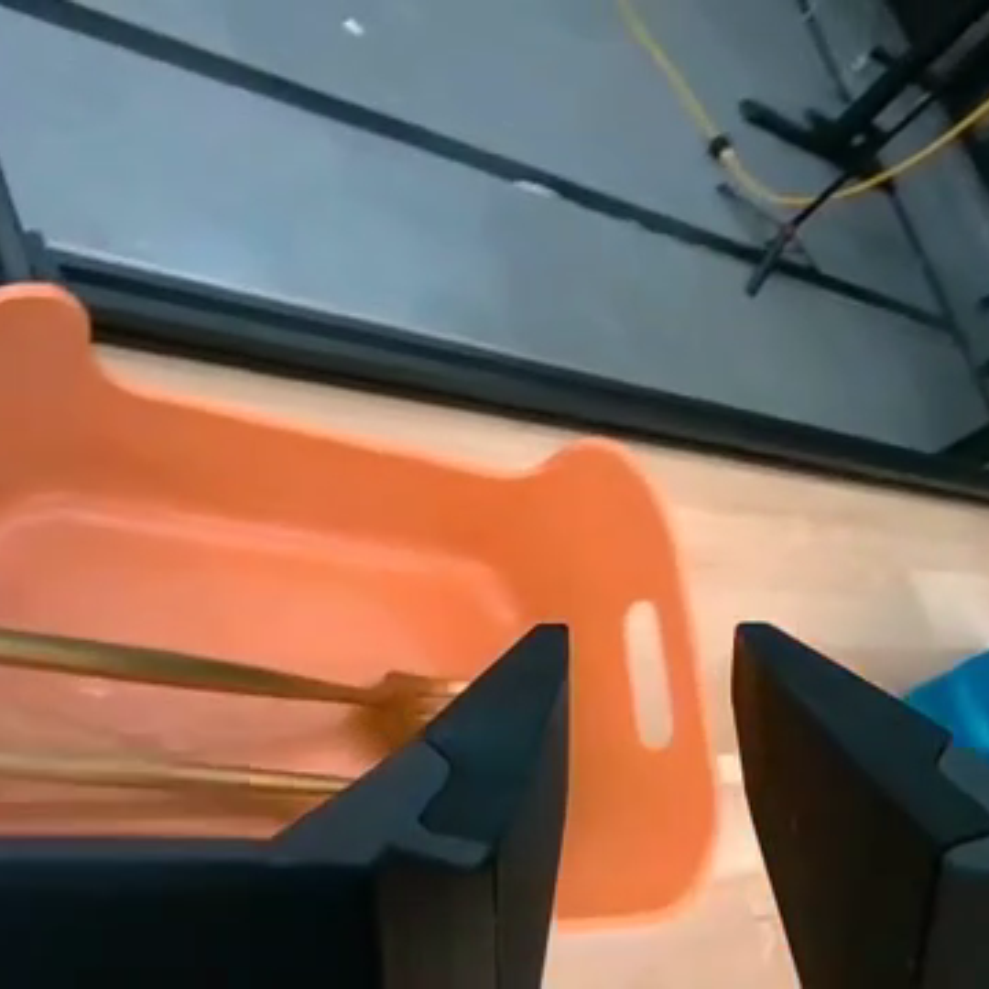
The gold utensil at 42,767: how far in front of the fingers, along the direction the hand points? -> 7.5 cm
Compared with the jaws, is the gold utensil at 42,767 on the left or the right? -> left
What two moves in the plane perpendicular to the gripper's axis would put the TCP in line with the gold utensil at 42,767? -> 13.2 cm left; 7.2 cm down
